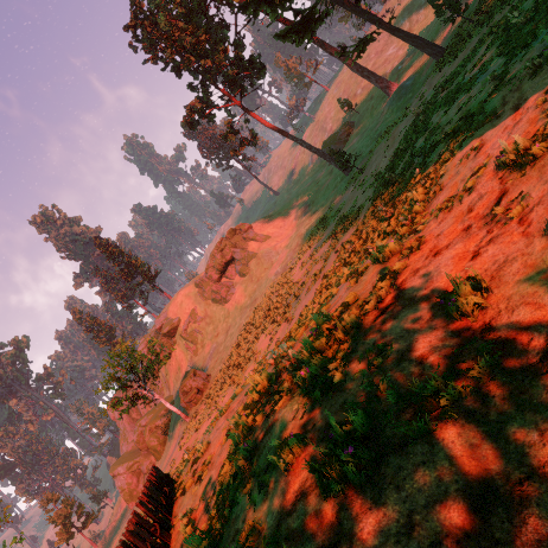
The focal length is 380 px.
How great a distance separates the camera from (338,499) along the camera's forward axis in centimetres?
412

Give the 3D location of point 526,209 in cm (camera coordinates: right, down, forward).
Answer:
(402, -108, 651)

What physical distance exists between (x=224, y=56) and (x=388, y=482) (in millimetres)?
45838

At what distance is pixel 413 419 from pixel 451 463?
2.12 feet

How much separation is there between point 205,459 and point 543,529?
33.6ft

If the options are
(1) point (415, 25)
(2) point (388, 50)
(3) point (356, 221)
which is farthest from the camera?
(2) point (388, 50)

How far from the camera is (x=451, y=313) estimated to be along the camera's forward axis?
17.9ft

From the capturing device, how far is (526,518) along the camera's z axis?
10.2ft

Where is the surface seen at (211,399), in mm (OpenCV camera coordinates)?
(-5759, 11043, 34820)

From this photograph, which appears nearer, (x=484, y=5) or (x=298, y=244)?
(x=484, y=5)

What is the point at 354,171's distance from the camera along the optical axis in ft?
126

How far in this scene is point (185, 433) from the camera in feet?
116

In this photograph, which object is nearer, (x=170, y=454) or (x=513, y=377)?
(x=513, y=377)

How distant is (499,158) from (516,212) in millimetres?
3198

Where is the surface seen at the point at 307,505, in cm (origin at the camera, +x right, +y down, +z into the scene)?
(33, 245, 439)

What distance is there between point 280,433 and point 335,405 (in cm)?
137

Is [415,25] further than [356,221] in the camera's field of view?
Yes

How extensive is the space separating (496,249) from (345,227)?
2077cm

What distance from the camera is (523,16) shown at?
17980 millimetres

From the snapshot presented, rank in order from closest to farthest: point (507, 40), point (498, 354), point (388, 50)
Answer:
point (498, 354) → point (507, 40) → point (388, 50)

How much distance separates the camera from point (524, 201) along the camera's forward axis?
6.71 metres

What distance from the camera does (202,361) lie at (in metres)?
47.3

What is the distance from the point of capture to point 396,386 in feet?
16.3
